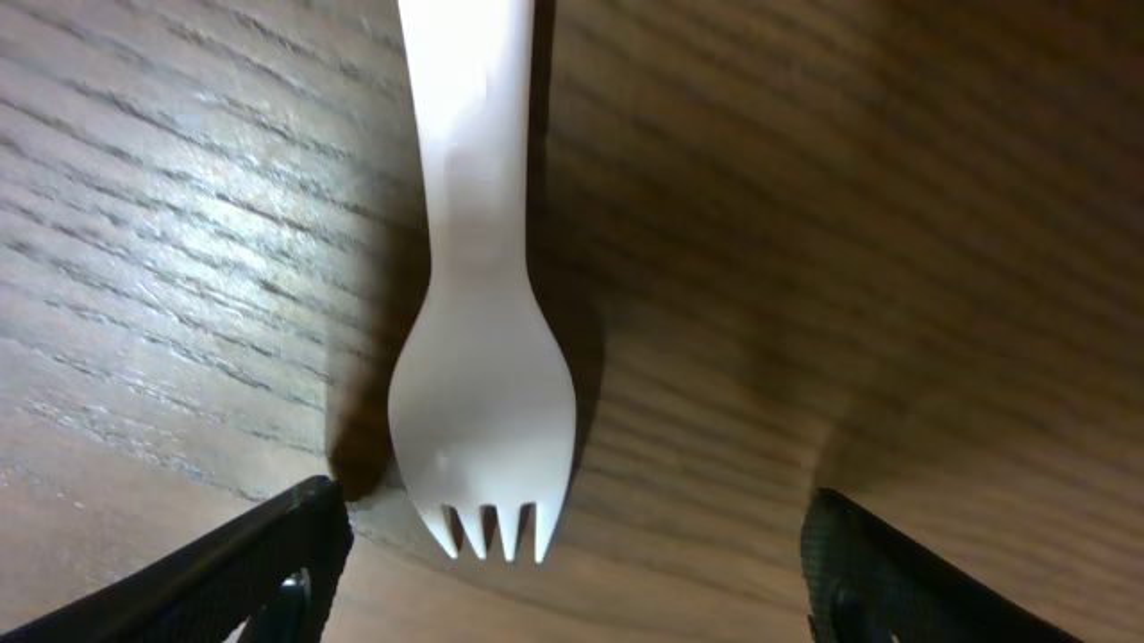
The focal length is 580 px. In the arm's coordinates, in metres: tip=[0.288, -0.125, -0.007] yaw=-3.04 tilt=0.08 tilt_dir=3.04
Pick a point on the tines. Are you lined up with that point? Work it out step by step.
Tines: pixel (487, 520)
Where the gripper would land: (564, 520)
Gap right in the picture ~ -0.012 m
Gap up in the picture ~ -0.002 m
Picture right, in the arm's axes = (cos(yaw), sin(yaw)) = (cos(-3.04), sin(-3.04)) = (-0.995, -0.101)
Picture up, in the arm's axes = (-sin(yaw), cos(yaw)) = (0.101, -0.995)
Move = gap right * picture right + gap up * picture up = -0.012 * (-0.995, -0.101) + (-0.002) * (0.101, -0.995) = (0.012, 0.003) m
Target = tip + move = (0.288, -0.125) + (0.012, 0.003) = (0.300, -0.122) m
Length of the move = sqrt(0.012**2 + 0.003**2) = 0.012 m
Lined up (within 0.02 m)? 0.012 < 0.02, so yes
